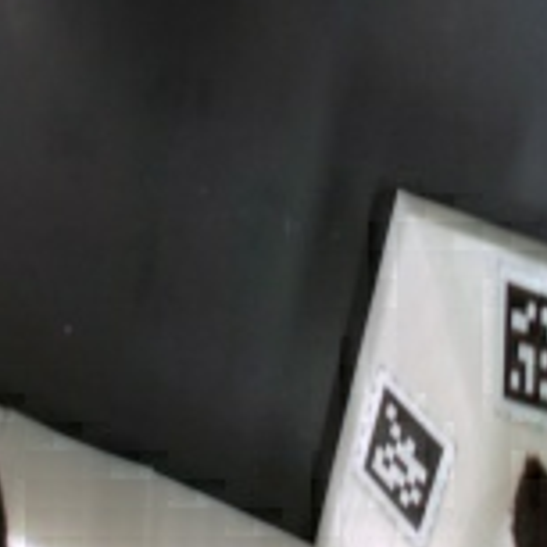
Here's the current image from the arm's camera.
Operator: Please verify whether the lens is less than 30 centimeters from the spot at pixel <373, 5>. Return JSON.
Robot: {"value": true}
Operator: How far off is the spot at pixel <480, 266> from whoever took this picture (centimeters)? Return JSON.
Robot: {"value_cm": 18.2}
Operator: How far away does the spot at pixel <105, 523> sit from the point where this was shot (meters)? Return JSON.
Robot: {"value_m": 0.186}
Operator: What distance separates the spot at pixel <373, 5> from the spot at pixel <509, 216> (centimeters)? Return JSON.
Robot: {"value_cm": 6.3}
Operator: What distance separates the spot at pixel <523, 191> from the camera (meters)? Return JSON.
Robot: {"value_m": 0.189}
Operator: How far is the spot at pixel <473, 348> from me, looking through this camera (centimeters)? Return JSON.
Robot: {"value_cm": 18.2}
